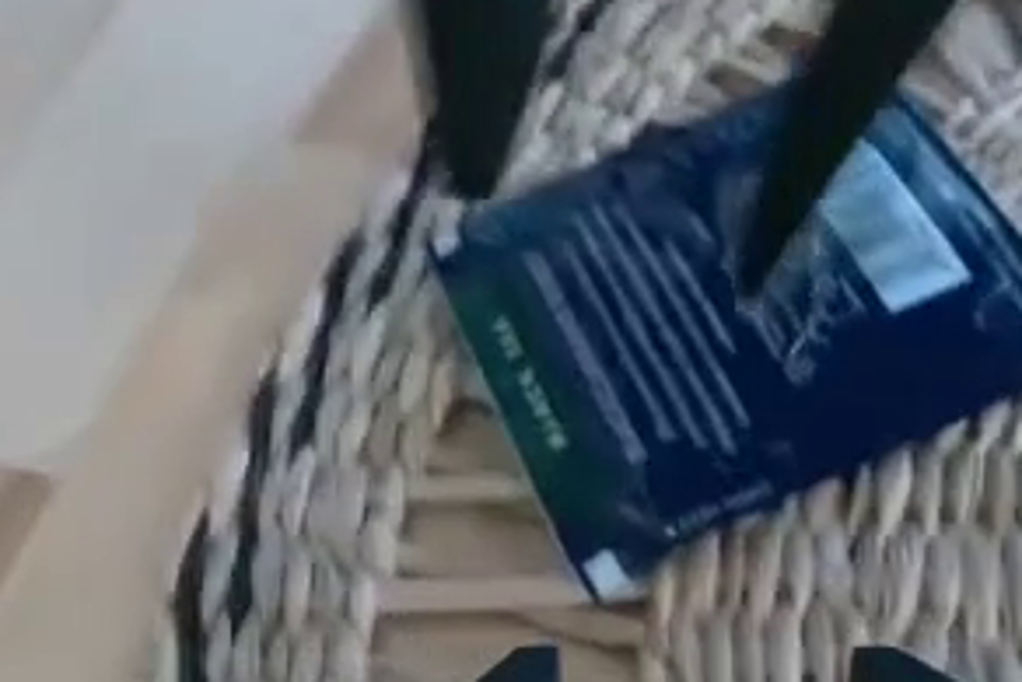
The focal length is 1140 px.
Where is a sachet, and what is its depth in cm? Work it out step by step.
Position in the image: (754, 320)
Edges: (510, 423), (978, 185)
Span in pixels = √((978 - 510)² + (423 - 185)²) = 525 px
Physical span ≈ 7.4 cm
Distance from the camera = focal length · physical span / span in pixels = 1140 · 7.4 / 525 = 16.1 cm
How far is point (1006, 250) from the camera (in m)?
0.155
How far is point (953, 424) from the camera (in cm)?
14.7
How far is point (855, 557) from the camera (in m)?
0.143
